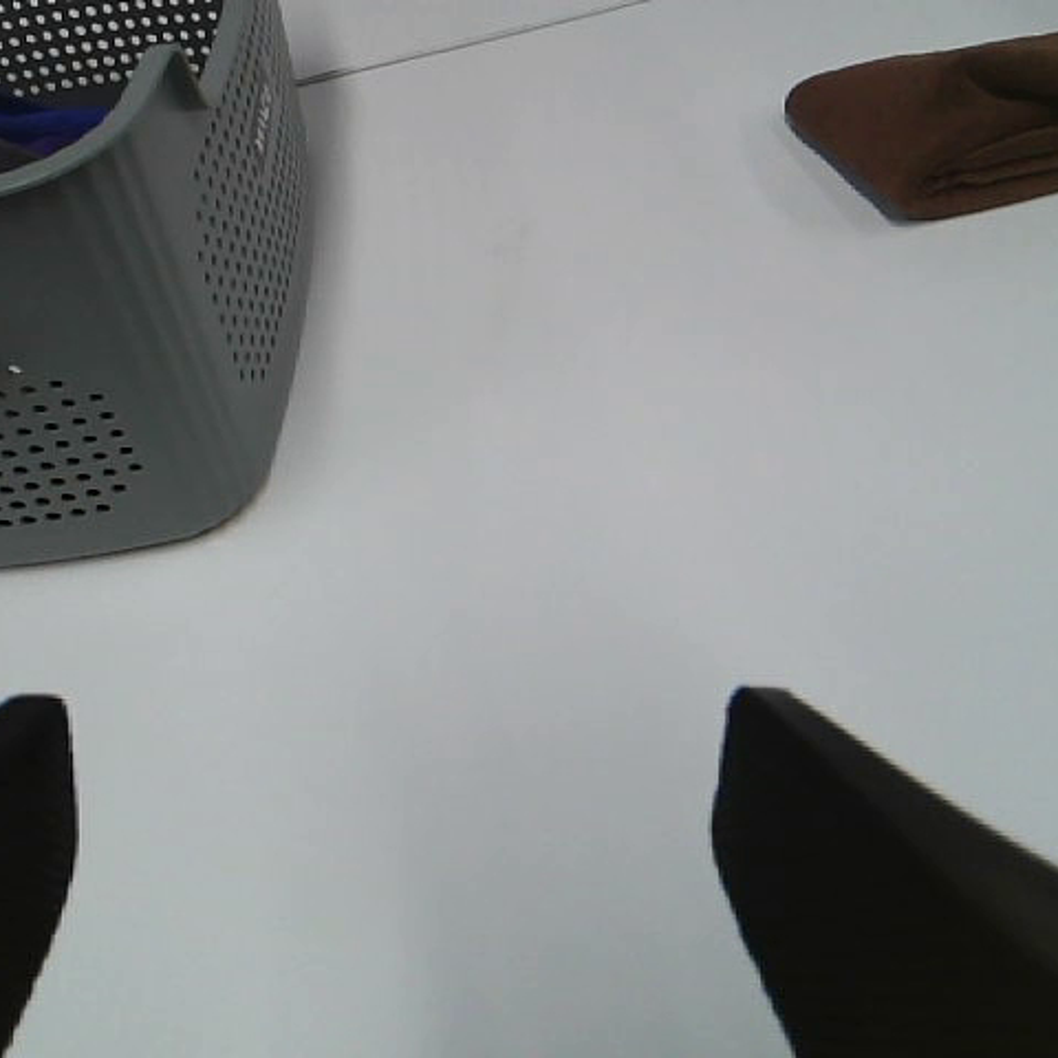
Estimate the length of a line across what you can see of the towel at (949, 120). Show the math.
Real span ≈ 8.0 cm
Endpoints: (939, 52), (964, 215)
Span in pixels = √((964 - 939)² + (215 - 52)²) = 165 px
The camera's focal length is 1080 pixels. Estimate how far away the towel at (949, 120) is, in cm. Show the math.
Depth = focal length × real span / span in pixels = 1080 × 8.0 / 165 = 52.4 cm
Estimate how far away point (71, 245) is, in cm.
32.3
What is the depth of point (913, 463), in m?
0.438
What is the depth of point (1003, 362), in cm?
46.4
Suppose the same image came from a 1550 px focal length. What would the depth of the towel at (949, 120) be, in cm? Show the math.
Depth = focal length × real span / span in pixels = 1550 × 8.0 / 165 = 75.2 cm
